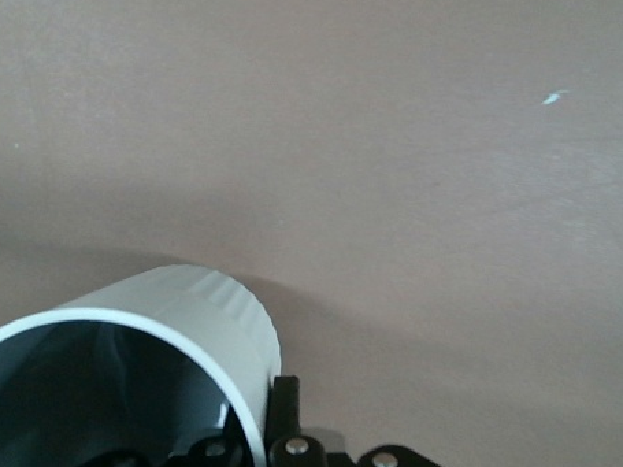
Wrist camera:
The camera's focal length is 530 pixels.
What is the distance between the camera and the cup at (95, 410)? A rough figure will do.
0.19 m
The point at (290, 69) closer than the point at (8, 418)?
Nope
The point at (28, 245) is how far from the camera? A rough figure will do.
0.23 m
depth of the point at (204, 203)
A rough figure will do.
0.23 m
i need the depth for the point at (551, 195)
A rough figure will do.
0.23 m
